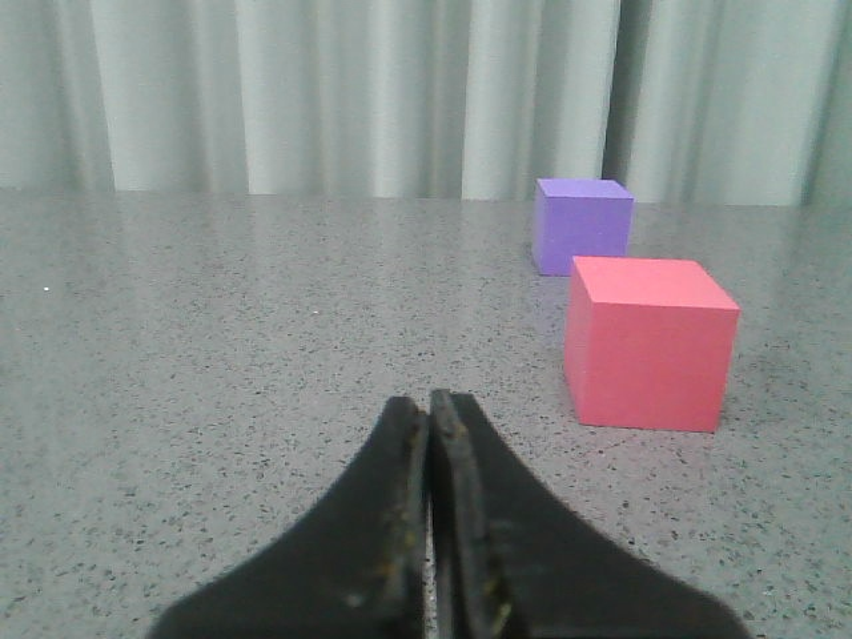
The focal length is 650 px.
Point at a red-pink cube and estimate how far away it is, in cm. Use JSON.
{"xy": [652, 322], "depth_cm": 27.1}
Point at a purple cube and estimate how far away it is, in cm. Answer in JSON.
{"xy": [583, 216], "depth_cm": 45.5}
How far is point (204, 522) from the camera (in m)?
0.231
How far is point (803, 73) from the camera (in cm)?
64.6
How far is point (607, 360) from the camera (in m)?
0.280
